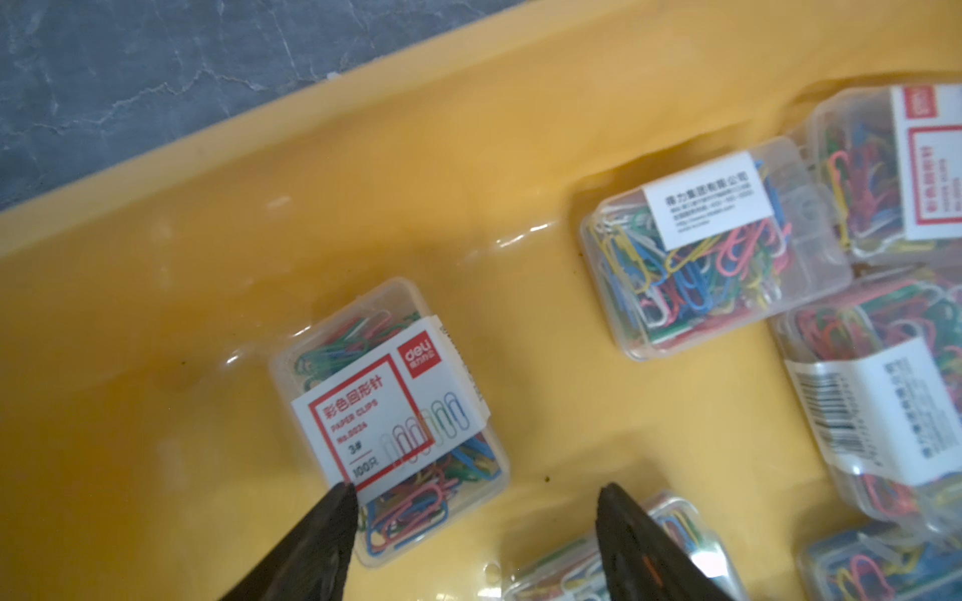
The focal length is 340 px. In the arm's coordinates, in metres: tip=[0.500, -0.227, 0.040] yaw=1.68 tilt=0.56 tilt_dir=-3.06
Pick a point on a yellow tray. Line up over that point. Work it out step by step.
Yellow tray: pixel (208, 260)
Spot straight below the gripper: (478, 488)
Offset right in the image ~ -0.066 m
Offset up in the image ~ 0.060 m
Image right, in the arm's axes = (cos(yaw), sin(yaw)) = (cos(1.68), sin(1.68)) = (-0.109, 0.994)
Image up, in the arm's axes = (-sin(yaw), cos(yaw)) = (-0.994, -0.109)
Move = offset right * image right + offset up * image up = -0.066 * (-0.109, 0.994) + 0.060 * (-0.994, -0.109) = (-0.052, -0.072) m
New position = tip + move = (0.500, -0.227) + (-0.052, -0.072) = (0.448, -0.299) m
Length of the move = sqrt((-0.052)**2 + (-0.072)**2) = 0.089 m
Lined up to begin with (within 0.02 m)? 0.089 >= 0.02, so no
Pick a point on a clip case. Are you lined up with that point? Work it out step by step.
Clip case: pixel (389, 421)
Spot straight below the gripper: (478, 488)
Offset right in the image ~ -0.026 m
Offset up in the image ~ 0.019 m
Image right, in the arm's axes = (cos(yaw), sin(yaw)) = (cos(1.68), sin(1.68)) = (-0.109, 0.994)
Image up, in the arm's axes = (-sin(yaw), cos(yaw)) = (-0.994, -0.109)
Move = offset right * image right + offset up * image up = -0.026 * (-0.109, 0.994) + 0.019 * (-0.994, -0.109) = (-0.016, -0.028) m
New position = tip + move = (0.500, -0.227) + (-0.016, -0.028) = (0.484, -0.255) m
Length of the move = sqrt((-0.016)**2 + (-0.028)**2) = 0.032 m
Lined up (within 0.02 m)? 0.032 >= 0.02, so no
